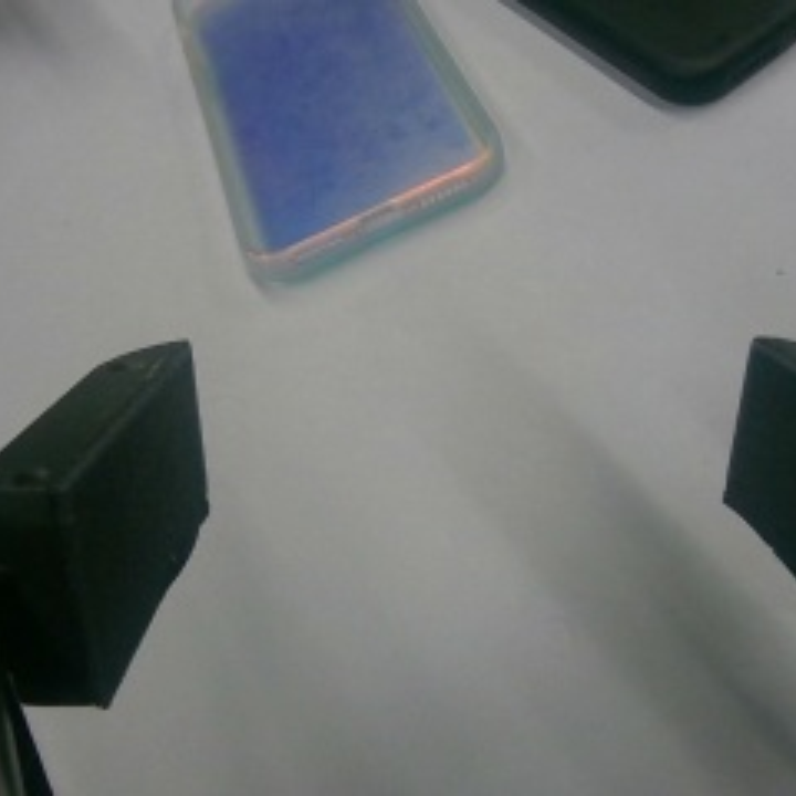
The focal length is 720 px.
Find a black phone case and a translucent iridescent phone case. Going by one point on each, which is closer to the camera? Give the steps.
Black phone case: pixel (688, 44), depth ≈ 17.9 cm
Translucent iridescent phone case: pixel (356, 144), depth ≈ 20.8 cm
Depths: 17.9 < 20.8
Closer: black phone case
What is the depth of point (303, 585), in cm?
15.2
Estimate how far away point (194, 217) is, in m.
0.21
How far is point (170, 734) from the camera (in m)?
0.15
